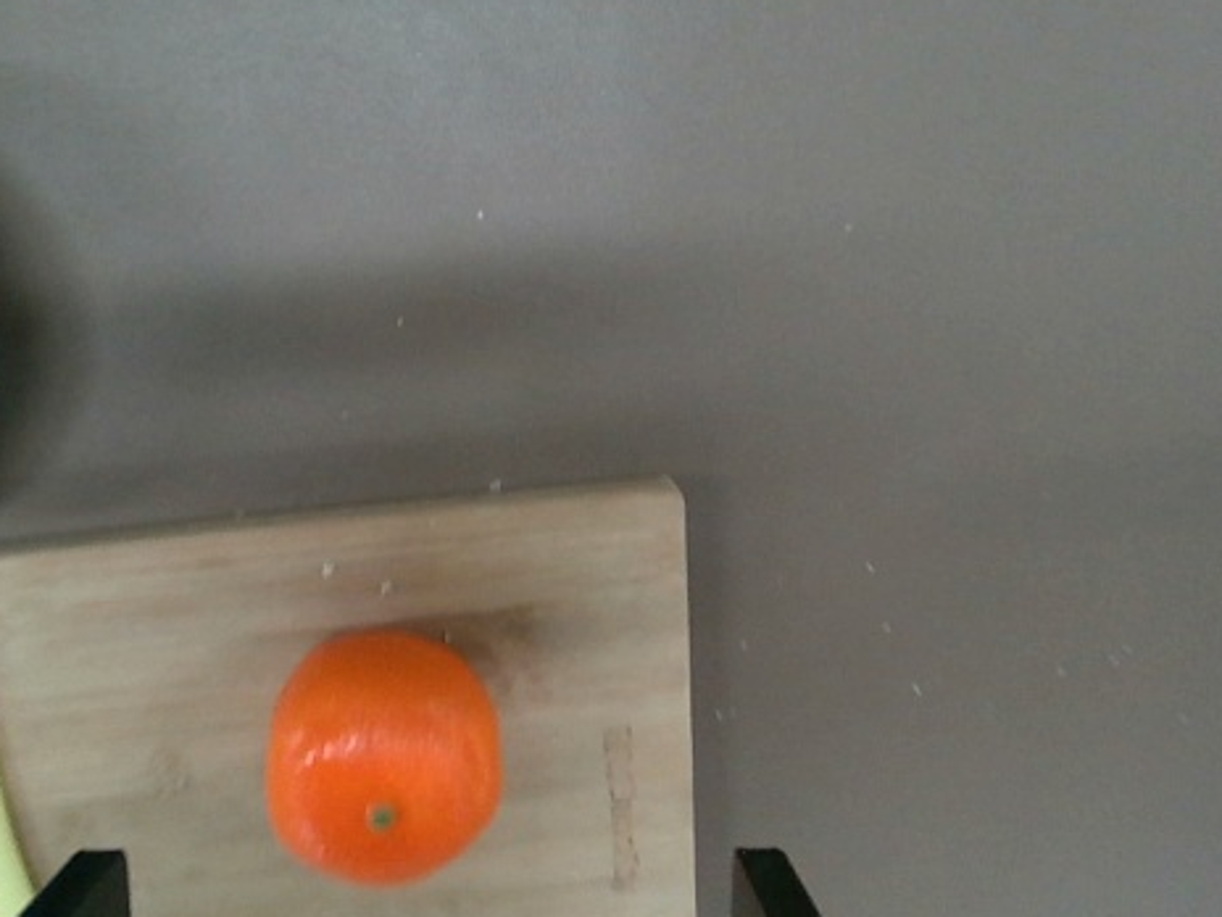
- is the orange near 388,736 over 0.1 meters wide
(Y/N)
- N
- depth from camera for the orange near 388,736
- Somewhere near 11.3 inches.
